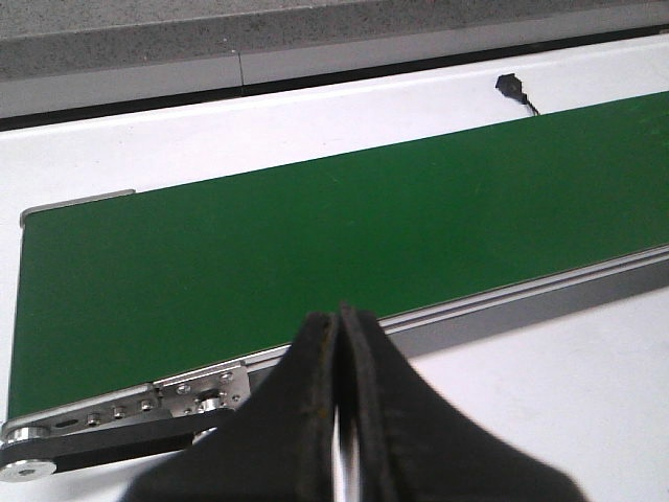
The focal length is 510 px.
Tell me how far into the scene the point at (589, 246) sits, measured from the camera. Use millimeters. 355 millimeters.
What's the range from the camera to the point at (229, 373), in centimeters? It's roughly 30.1 centimeters from the lens.
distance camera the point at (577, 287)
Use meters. Depth: 0.360 meters.
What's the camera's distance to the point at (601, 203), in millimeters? That's 380 millimeters.
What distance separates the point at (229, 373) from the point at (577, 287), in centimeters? I'd say 24.3 centimeters.
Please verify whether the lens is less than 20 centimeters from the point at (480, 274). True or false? false
